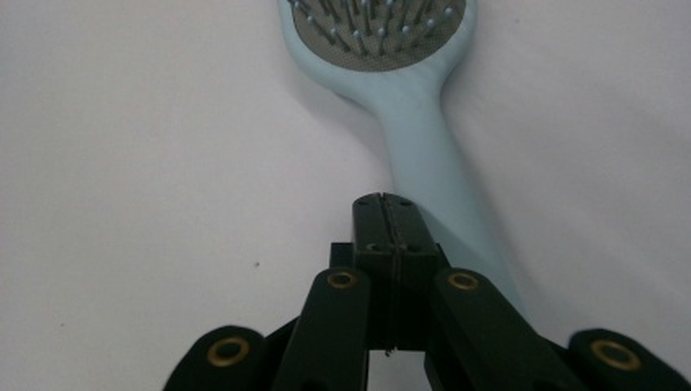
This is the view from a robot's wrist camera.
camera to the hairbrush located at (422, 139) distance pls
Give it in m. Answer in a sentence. The scene depth at the hairbrush located at (422, 139) is 0.095 m.
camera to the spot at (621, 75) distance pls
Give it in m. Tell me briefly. The scene depth at the spot at (621, 75) is 0.126 m.
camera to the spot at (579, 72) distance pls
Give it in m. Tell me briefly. The scene depth at the spot at (579, 72) is 0.128 m.
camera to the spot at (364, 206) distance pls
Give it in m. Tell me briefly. The scene depth at the spot at (364, 206) is 0.092 m.
